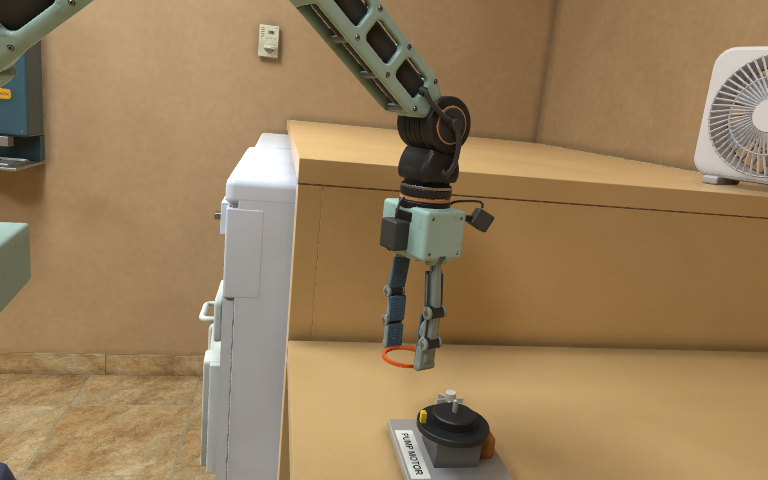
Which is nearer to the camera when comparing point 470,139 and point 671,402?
point 671,402

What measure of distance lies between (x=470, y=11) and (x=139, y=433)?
2.126 meters

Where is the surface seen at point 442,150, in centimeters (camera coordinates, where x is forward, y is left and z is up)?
(67.5, -6.7, 10.3)

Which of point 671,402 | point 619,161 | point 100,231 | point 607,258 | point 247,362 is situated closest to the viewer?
point 671,402

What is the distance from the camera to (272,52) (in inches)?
92.25

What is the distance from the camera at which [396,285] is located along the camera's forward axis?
0.773m

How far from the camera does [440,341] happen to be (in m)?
0.718

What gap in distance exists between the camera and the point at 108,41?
7.434ft

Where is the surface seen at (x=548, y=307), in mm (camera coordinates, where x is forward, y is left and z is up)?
(1058, -297, -122)

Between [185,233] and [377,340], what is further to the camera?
[185,233]

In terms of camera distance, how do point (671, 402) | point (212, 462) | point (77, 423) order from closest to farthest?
point (671, 402) < point (212, 462) < point (77, 423)

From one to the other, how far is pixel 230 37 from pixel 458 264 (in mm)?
1742

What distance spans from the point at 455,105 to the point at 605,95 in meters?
1.649

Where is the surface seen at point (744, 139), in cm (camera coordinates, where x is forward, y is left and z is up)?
(121.3, -74.7, 20.8)

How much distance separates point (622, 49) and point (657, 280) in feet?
4.037

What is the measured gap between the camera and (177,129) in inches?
93.82

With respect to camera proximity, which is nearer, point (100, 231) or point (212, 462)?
point (212, 462)

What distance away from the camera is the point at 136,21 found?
226.6 centimetres

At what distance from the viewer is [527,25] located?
2.525 m

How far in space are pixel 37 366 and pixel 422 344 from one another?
2.390 meters

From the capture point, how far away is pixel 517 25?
251.8 cm

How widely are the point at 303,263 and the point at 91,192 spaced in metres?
1.788

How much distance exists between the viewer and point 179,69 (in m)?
2.332
